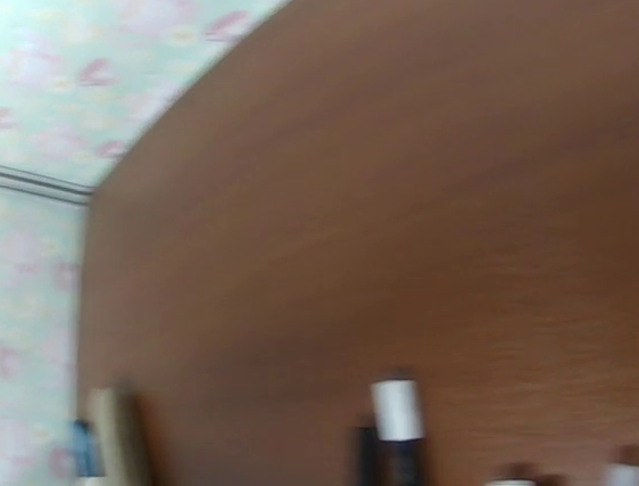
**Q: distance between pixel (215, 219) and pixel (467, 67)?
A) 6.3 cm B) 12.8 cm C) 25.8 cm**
C) 25.8 cm

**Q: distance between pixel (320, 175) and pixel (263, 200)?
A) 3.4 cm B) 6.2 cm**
B) 6.2 cm

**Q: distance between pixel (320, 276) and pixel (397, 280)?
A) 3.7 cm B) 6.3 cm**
B) 6.3 cm

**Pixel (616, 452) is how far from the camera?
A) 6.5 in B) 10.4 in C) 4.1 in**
A) 6.5 in

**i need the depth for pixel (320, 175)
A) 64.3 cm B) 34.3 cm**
B) 34.3 cm

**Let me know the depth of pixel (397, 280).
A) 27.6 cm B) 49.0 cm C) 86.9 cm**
A) 27.6 cm

